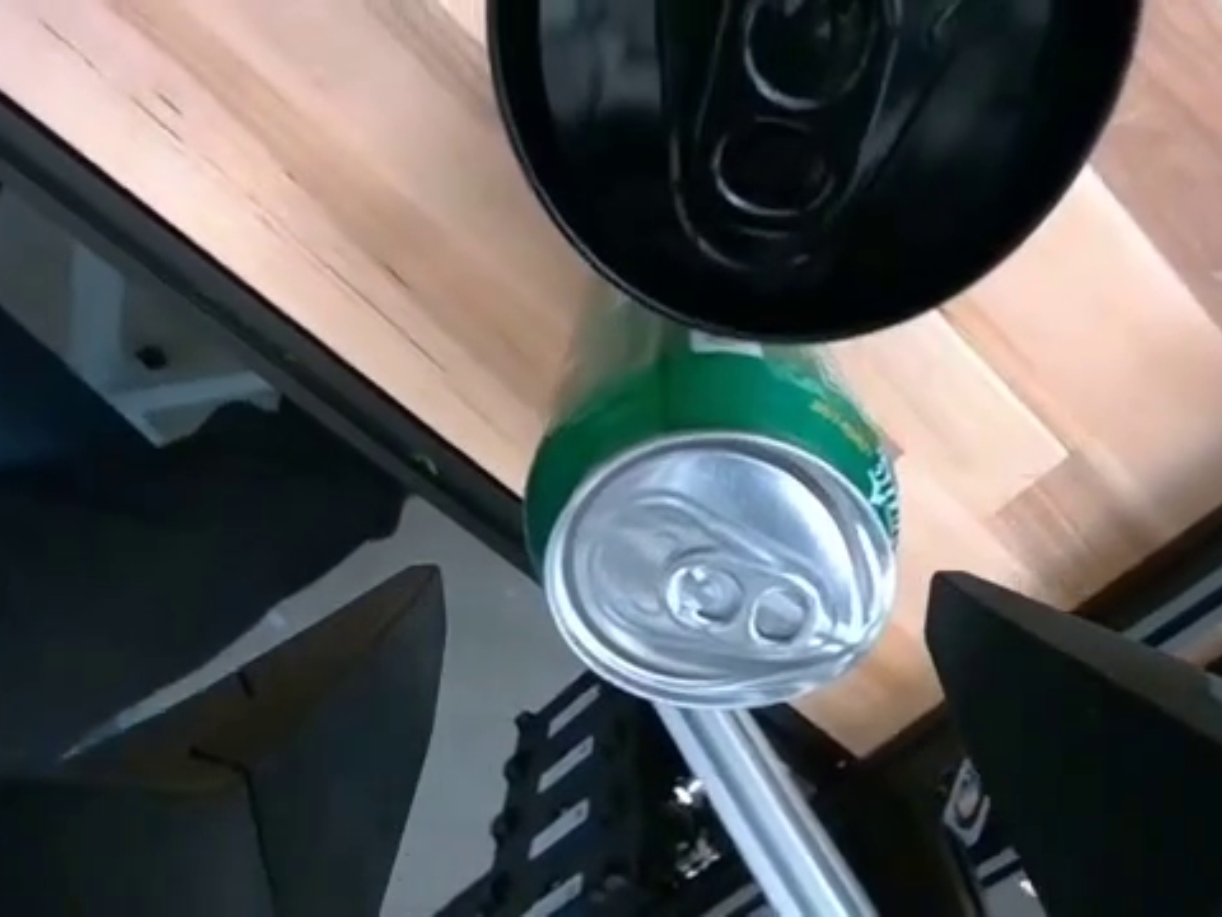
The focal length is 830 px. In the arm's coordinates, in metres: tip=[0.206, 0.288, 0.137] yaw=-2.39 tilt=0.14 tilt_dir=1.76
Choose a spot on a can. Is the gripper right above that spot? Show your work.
Can: pixel (711, 505)
Going straight down, the gripper lands at: (707, 509)
Gap right in the picture ≈ 0.001 m
Gap up in the picture ≈ 0.001 m
Picture right, in the arm's axes = (cos(yaw), sin(yaw)) = (cos(-2.39), sin(-2.39)) = (-0.731, -0.683)
Picture up, in the arm's axes = (-sin(yaw), cos(yaw)) = (0.683, -0.731)
Move = gap right * picture right + gap up * picture up = 0.001 * (-0.731, -0.683) + 0.001 * (0.683, -0.731) = (0.000, -0.001) m
New position = tip + move = (0.206, 0.288) + (0.000, -0.001) = (0.206, 0.287) m
Distance to move = sqrt(0.000^2 + (-0.001)^2) = 0.001 m
Lined up (within 0.02 m)? 0.001 < 0.02, so yes
